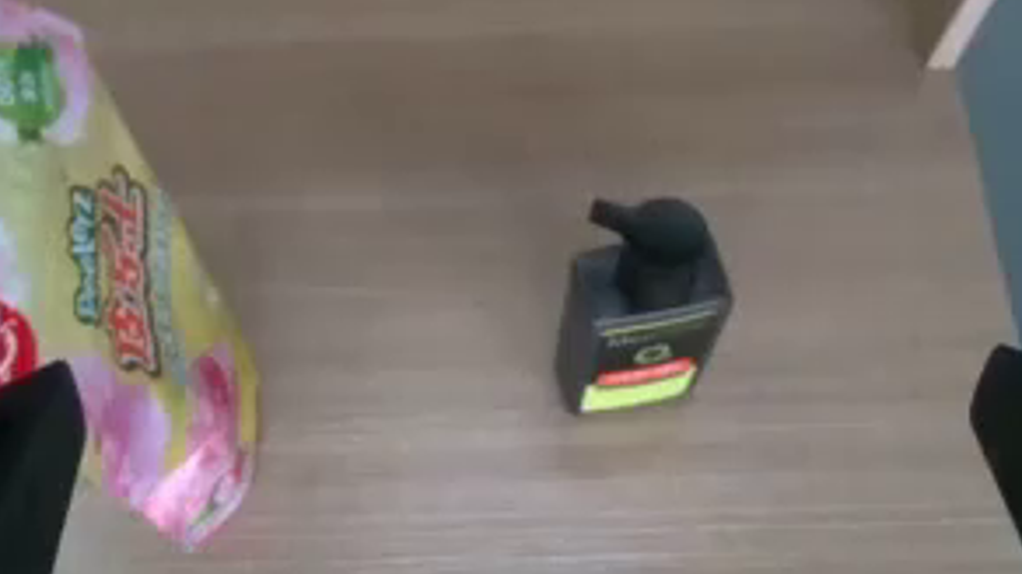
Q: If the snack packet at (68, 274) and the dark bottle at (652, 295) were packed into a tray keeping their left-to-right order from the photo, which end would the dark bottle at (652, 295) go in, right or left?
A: right
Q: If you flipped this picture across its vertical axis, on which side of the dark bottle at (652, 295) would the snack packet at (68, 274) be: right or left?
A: right
